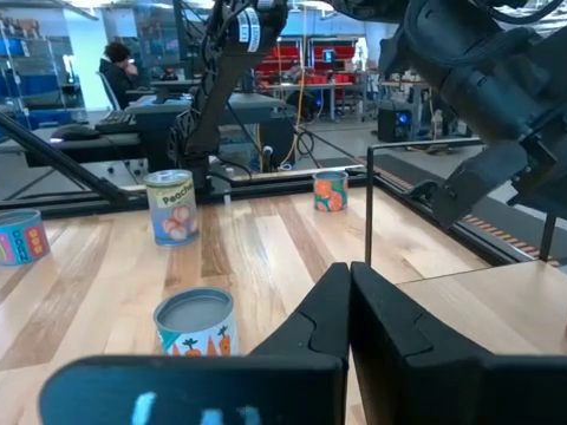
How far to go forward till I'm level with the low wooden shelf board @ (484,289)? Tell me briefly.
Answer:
The low wooden shelf board @ (484,289): 0.201 m.
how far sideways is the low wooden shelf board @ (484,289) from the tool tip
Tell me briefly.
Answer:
0.142 m right, roughly.
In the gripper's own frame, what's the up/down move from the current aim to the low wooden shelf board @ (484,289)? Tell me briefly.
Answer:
I'd say 0.125 m down.
